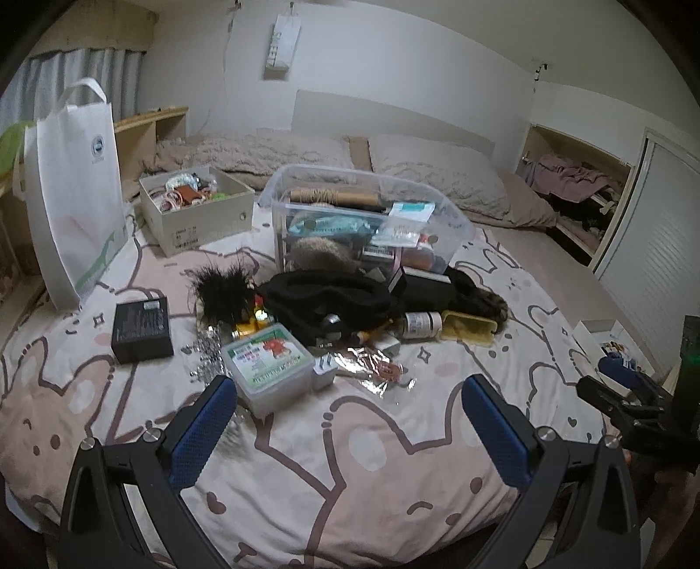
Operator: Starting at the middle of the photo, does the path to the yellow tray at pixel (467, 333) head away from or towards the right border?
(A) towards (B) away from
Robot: A
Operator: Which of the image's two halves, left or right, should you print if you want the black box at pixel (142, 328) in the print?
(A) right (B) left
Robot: B
